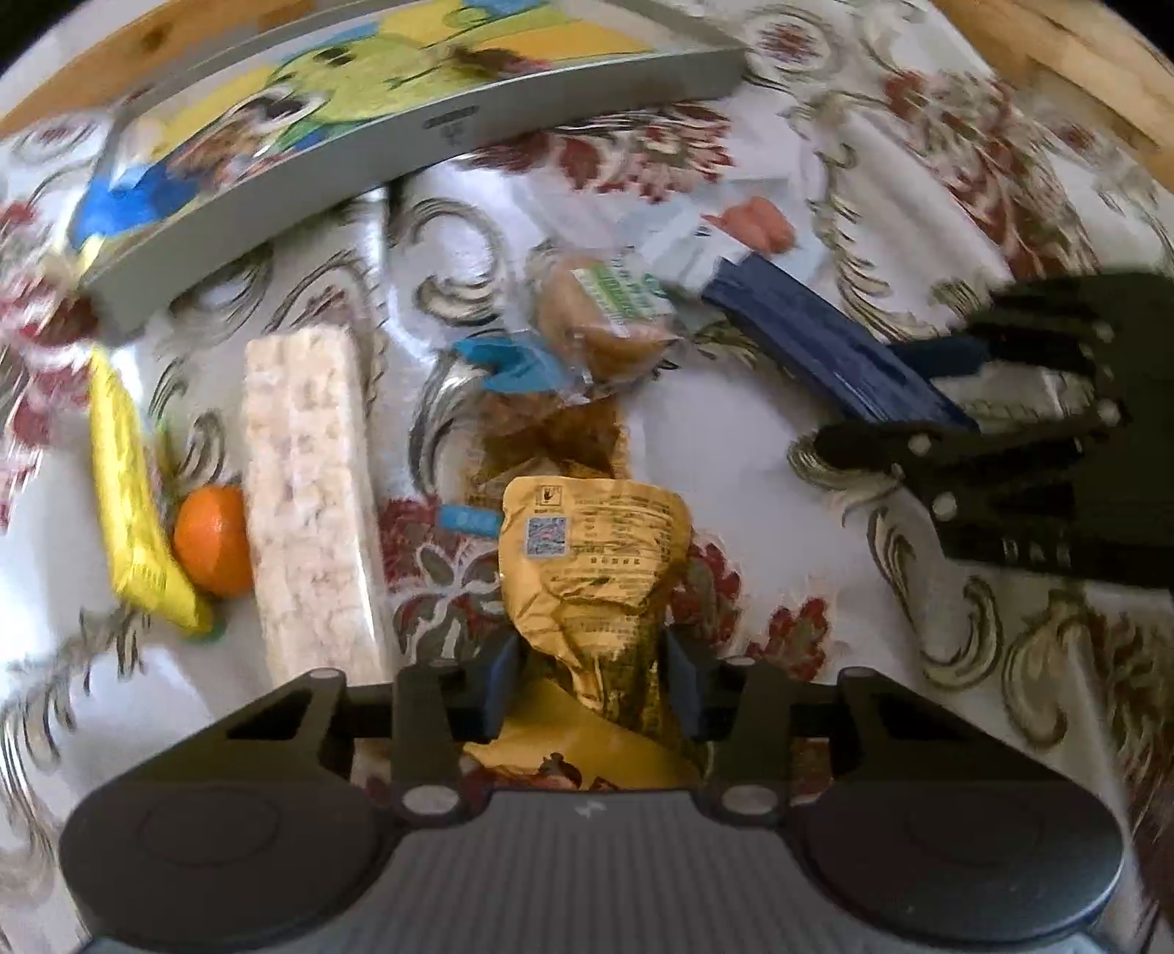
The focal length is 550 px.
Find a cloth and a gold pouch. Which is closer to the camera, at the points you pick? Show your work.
Cloth: at (734, 441), depth ≈ 19.0 cm
Gold pouch: at (591, 558), depth ≈ 15.4 cm
Comparison: 15.4 < 19.0
Closer: gold pouch
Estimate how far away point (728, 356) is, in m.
0.21
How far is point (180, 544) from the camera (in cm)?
13.5
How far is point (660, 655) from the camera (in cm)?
14.0
